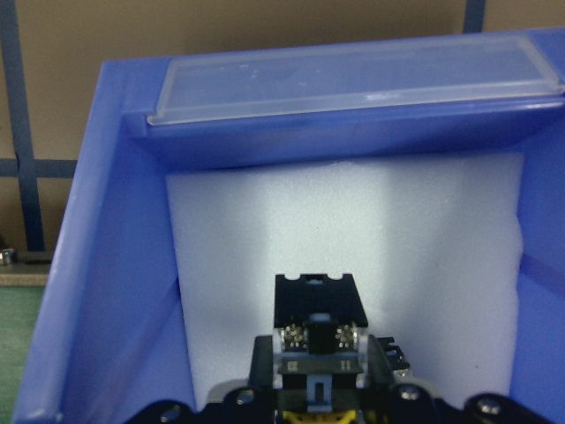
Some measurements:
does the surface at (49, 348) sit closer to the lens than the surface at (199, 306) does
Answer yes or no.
Yes

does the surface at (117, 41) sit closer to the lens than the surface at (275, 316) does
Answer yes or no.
No

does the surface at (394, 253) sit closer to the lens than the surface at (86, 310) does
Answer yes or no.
No

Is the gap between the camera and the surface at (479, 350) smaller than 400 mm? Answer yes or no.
Yes

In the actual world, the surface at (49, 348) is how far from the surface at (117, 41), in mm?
About 161 mm

